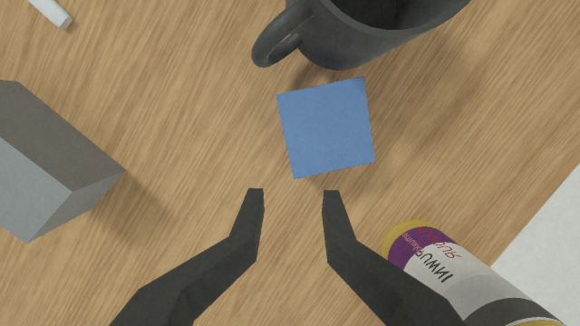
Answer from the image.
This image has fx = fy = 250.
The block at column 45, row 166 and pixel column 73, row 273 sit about 13.5 centimeters from each other.
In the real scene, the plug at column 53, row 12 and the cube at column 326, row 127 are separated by 21.5 centimeters, point to point.
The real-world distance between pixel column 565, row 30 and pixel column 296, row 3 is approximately 24.4 centimeters.
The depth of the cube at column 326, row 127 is 15.6 centimeters.
